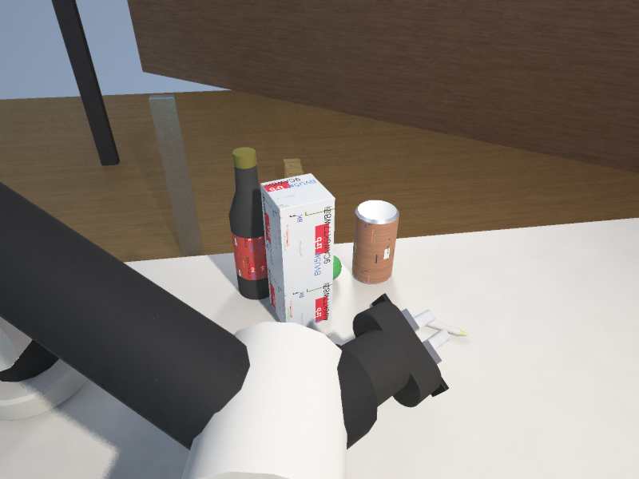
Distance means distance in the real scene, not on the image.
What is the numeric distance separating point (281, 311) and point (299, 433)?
359mm

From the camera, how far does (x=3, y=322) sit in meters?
0.44

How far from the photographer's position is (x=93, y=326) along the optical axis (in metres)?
0.29

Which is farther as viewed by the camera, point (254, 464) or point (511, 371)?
point (511, 371)

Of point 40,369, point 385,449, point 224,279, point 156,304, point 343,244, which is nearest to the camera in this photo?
point 156,304

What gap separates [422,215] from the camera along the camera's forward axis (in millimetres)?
2619

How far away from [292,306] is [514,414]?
0.985 ft

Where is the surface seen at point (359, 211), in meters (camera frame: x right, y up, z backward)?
(0.059, 0.041, -0.657)

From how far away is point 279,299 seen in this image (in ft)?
2.02

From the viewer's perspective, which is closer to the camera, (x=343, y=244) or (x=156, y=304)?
(x=156, y=304)

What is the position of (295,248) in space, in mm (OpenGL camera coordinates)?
(-29, -11, -545)

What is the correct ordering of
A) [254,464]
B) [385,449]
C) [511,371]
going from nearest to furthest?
1. [254,464]
2. [385,449]
3. [511,371]

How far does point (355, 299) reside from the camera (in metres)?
0.68

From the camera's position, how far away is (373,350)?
368 millimetres

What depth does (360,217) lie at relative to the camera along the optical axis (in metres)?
0.65

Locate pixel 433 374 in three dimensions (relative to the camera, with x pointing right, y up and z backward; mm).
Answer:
(103, -123, -400)

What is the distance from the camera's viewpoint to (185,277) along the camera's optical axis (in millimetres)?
721

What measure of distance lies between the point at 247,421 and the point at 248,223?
36.3 centimetres

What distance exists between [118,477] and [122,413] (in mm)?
78

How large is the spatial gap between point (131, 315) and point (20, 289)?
78 mm

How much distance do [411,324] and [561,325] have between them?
12.90 inches

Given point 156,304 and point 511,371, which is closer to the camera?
point 156,304

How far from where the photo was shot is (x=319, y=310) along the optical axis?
2.046 feet
